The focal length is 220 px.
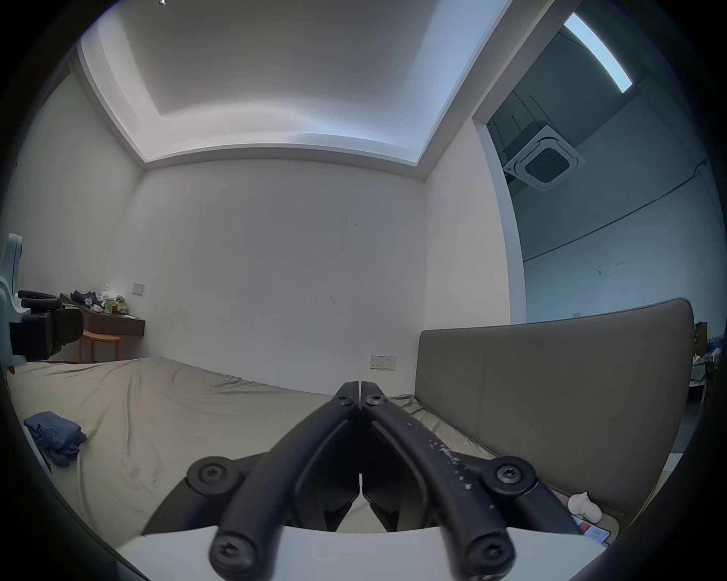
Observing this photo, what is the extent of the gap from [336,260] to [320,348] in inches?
24.66

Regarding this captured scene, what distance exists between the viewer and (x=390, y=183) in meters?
1.75

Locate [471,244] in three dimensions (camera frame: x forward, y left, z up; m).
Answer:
(1.059, -0.583, 0.252)

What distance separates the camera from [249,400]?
0.95 metres

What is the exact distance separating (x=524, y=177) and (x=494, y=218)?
2.71 meters

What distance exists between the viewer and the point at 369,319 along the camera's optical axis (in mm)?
1489

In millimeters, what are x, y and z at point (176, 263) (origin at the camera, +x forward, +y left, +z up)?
(1314, 1536, 228)

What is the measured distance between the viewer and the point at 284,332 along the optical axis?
4.533ft

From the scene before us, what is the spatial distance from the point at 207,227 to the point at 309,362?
1.36 meters

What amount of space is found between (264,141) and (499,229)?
6.655 ft

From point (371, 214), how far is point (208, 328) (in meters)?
1.53

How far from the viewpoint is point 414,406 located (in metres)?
1.21

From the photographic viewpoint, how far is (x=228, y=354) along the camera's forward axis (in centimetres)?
128.2

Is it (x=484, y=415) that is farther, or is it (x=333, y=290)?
(x=333, y=290)

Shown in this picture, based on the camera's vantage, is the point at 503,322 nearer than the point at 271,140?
Yes

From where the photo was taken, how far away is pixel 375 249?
5.236ft

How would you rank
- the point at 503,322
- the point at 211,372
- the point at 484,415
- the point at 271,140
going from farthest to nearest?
the point at 271,140 → the point at 211,372 → the point at 503,322 → the point at 484,415

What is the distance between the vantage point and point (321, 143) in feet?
5.32

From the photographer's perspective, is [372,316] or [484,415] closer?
[484,415]

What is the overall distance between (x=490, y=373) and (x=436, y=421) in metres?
0.46

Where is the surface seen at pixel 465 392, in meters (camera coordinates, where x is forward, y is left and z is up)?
(0.820, -0.452, -0.450)

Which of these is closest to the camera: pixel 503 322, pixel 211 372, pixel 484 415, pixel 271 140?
pixel 484 415

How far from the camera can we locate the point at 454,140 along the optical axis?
1.24 metres
